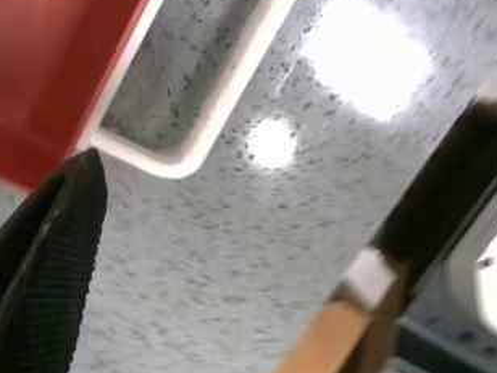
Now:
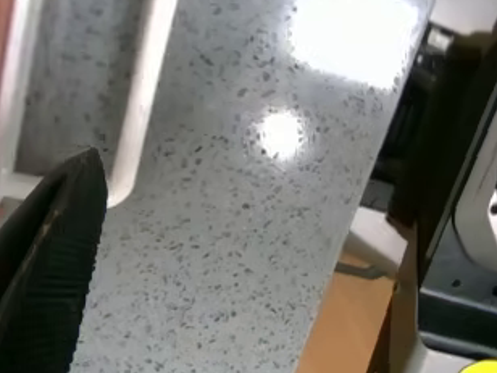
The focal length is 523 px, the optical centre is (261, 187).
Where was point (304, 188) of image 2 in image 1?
[336, 203]
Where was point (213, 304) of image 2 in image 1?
[227, 287]
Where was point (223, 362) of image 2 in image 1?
[220, 341]
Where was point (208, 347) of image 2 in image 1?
[211, 325]
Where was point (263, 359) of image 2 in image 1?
[256, 347]
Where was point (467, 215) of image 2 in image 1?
[457, 264]
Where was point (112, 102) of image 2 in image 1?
[194, 84]
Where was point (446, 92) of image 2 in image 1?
[461, 148]
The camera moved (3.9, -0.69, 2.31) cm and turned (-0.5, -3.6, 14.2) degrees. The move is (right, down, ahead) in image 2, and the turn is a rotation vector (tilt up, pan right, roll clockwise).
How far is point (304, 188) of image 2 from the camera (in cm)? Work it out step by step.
Same point in image 1: (336, 203)
Lens distortion: small
Without the rotation = (336, 203) rotated by (0.5, 3.6, -14.2) degrees = (371, 175)
Disparity in x = 371 - 304 = 67 px
Pixels from centre = 371 - 261 = 110 px
Depth = (focal length · move right - pixels from centre · move ahead) / disparity = (523 · 3.9 - 110 · 2.31) / 67 = (2039.7 - 254.1) / 67 = 1785.6 / 67 = 26.7 cm
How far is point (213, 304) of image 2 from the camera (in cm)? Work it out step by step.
Same point in image 1: (227, 287)
Lens distortion: small
Without the rotation = (227, 287) rotated by (0.5, 3.6, -14.2) degrees = (285, 283)
Disparity in x = 285 - 213 = 72 px
Pixels from centre = 285 - 261 = 24 px
Depth = (focal length · move right - pixels from centre · move ahead) / disparity = (523 · 3.9 - 24 · 2.31) / 72 = (2039.7 - 55.44) / 72 = 1984.26 / 72 = 27.6 cm
